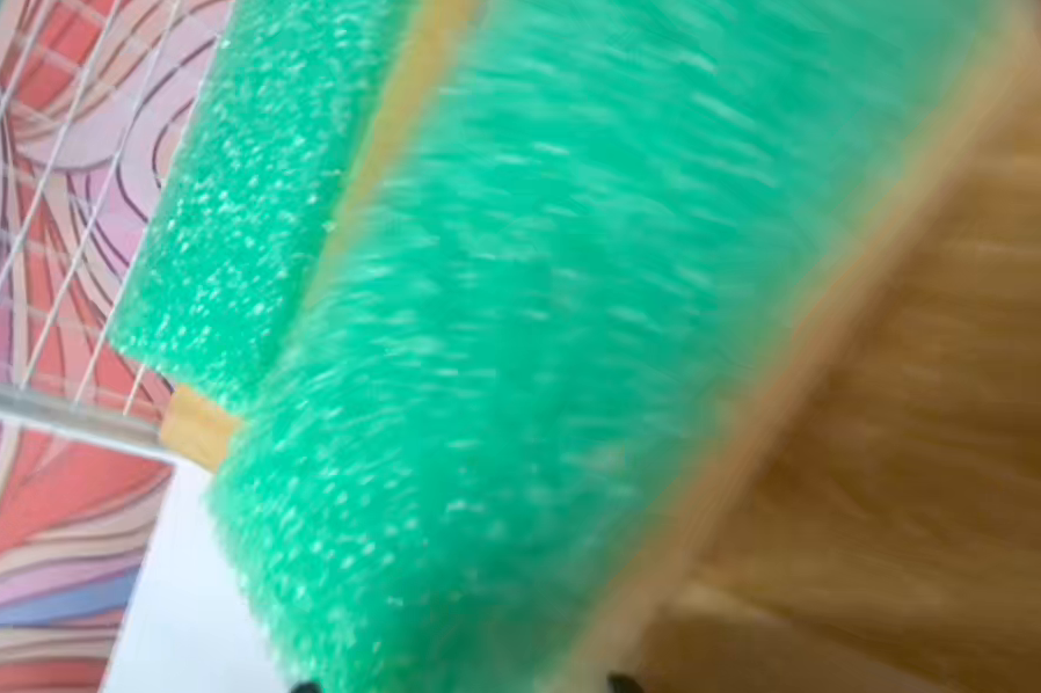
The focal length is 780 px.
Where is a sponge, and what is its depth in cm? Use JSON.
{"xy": [715, 103], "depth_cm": 9.2}
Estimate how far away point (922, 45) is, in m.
0.081
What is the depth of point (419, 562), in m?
0.099
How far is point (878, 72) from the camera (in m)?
0.082
